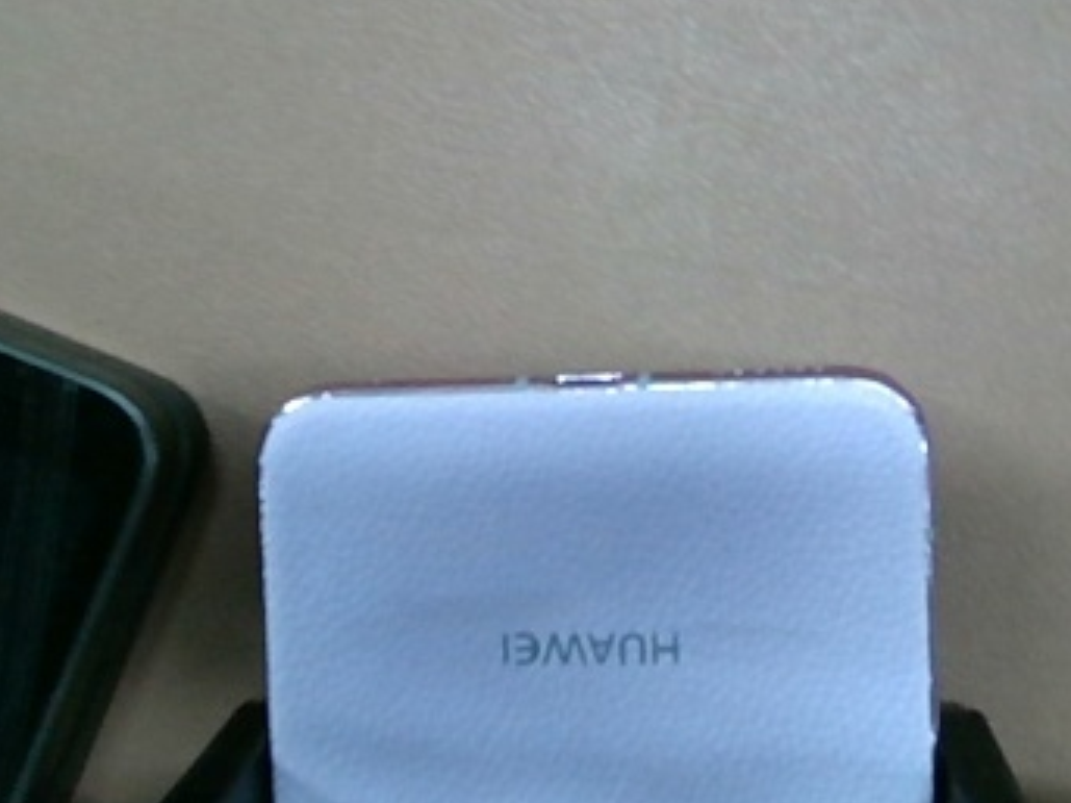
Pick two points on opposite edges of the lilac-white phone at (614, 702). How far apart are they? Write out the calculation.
Actual span: about 6.8 cm
Opposite edges: (269, 707), (930, 698)
Apparent span = sqrt((930 - 269)^2 + (707 - 698)^2) = 661 px
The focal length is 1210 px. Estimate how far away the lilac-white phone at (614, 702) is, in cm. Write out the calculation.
Distance = focal length * actual span / apparent span = 1210 * 6.8 / 661 = 12.4 cm
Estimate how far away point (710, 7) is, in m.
0.146
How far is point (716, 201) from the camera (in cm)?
14.6
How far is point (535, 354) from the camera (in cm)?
14.6
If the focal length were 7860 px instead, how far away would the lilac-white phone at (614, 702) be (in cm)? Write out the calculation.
Distance = focal length * actual span / apparent span = 7860 * 6.8 / 661 = 80.9 cm
